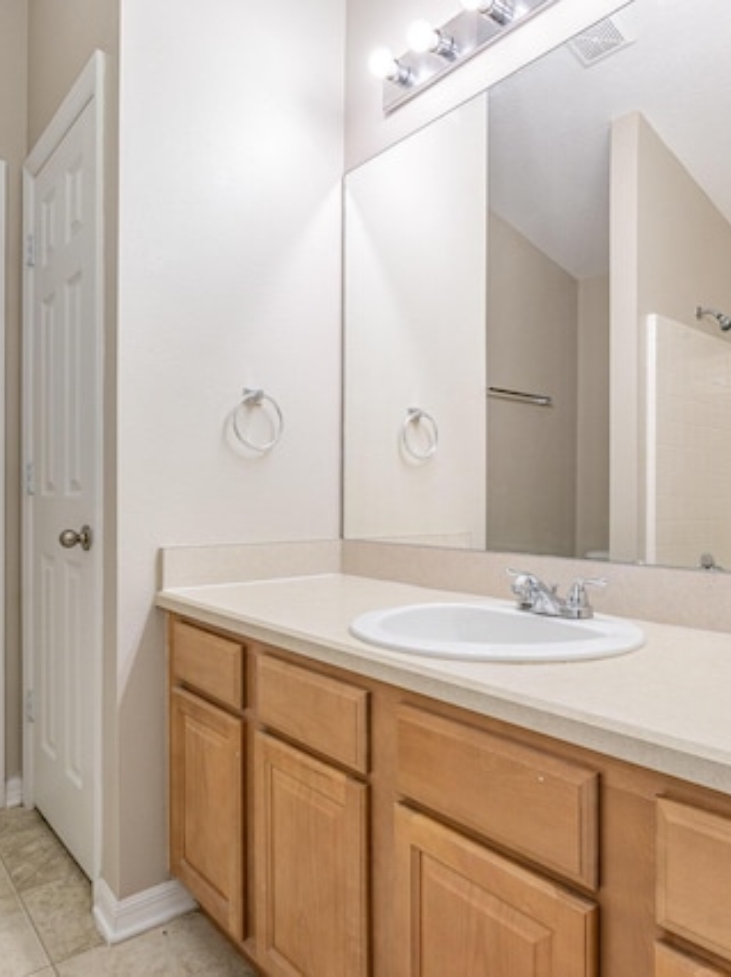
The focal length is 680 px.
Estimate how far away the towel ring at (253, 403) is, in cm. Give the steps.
Endpoints: (257, 388), (257, 453)
Physical span ~ 17.0 cm
Apparent span = 453 - 388 = 65 px
Distance = focal length * physical span / apparent span = 680 * 17.0 / 65 = 177.8 cm
